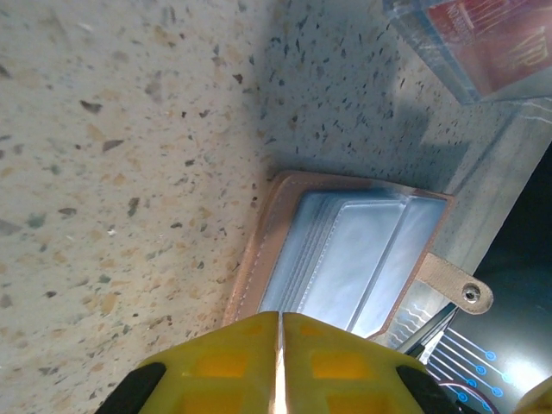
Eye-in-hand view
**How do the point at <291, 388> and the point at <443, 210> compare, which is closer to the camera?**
point at <291, 388>

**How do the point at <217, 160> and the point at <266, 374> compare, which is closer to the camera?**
point at <266, 374>

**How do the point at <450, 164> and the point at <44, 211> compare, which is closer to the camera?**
point at <44, 211>

